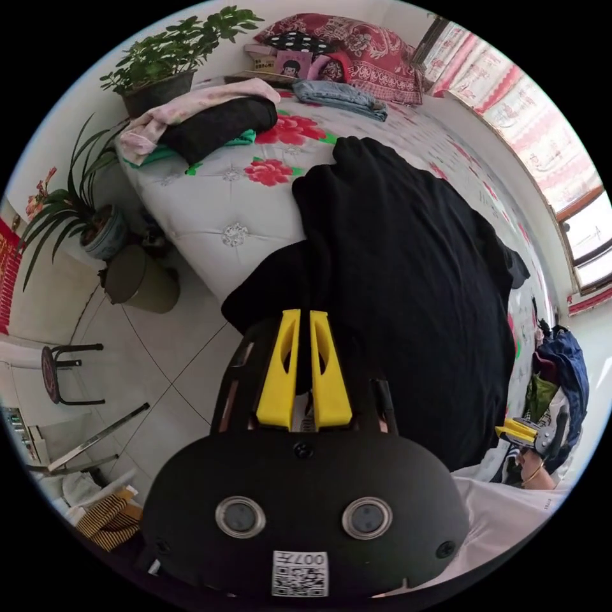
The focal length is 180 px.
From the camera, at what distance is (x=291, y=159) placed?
243 mm

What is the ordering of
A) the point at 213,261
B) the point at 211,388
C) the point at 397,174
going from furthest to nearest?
the point at 211,388, the point at 397,174, the point at 213,261

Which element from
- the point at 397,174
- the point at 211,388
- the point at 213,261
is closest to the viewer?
the point at 213,261

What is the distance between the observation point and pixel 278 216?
0.678ft

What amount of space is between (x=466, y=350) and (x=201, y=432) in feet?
3.81

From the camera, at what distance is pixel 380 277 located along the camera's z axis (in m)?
0.20

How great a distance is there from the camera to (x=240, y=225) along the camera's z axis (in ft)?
0.63

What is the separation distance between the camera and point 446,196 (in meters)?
0.31

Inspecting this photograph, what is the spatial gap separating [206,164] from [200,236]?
153 mm

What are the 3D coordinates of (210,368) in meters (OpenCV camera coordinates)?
(-0.520, 0.304, 0.829)

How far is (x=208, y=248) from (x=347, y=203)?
18.9 centimetres

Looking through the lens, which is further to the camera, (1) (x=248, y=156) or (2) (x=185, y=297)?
(2) (x=185, y=297)

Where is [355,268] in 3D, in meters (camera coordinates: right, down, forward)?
(0.052, -0.048, 0.194)

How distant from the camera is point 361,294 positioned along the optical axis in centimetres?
18.9

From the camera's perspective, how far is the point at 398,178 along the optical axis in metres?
0.28

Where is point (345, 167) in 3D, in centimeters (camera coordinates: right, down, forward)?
(6.2, -24.1, 24.1)

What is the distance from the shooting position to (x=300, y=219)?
213 millimetres

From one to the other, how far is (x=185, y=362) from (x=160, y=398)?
0.29 meters

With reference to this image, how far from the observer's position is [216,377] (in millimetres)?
827

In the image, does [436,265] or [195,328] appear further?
[195,328]

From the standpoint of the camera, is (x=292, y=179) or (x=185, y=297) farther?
(x=185, y=297)

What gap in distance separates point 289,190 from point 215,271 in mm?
155

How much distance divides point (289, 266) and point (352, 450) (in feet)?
0.58
